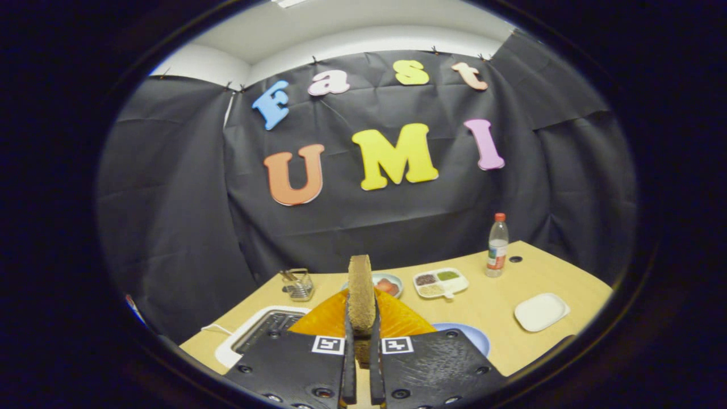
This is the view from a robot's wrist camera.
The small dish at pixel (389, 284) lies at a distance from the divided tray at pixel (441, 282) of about 16.8 cm.
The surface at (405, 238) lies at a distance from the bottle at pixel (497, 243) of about 43.5 cm.
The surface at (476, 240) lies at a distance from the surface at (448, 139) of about 58.8 cm.
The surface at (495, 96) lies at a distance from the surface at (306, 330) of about 128.0 cm.
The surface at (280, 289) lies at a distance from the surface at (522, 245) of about 108.7 cm.
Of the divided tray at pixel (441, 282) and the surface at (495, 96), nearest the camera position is the divided tray at pixel (441, 282).
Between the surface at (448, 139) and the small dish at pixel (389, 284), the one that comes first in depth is the small dish at pixel (389, 284).
